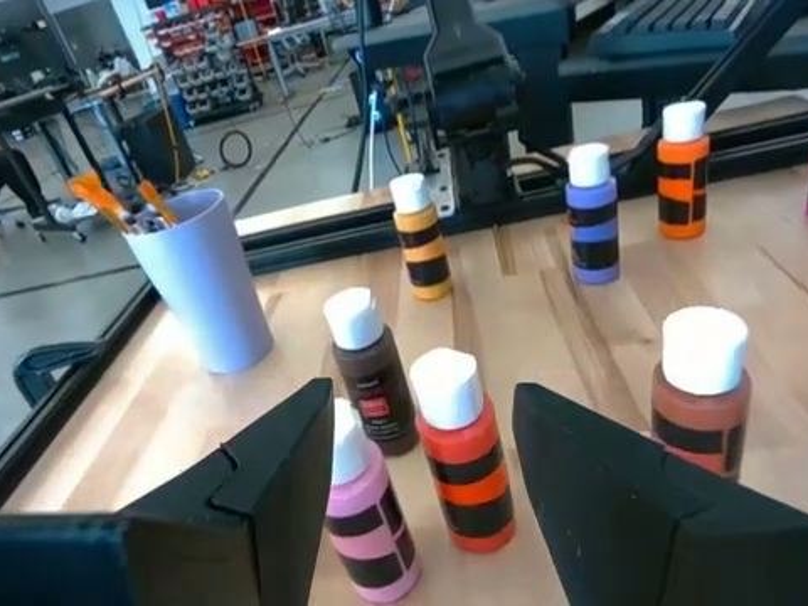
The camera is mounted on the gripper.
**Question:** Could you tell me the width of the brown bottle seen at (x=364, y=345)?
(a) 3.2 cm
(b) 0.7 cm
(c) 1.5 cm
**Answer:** a

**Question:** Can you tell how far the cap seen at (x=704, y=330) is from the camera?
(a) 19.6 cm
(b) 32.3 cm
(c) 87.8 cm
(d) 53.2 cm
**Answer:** a

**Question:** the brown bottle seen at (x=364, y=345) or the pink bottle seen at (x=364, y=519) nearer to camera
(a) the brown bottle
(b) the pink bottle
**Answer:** b

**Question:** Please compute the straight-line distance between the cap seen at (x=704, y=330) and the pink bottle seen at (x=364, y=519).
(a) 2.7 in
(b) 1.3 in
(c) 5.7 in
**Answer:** c

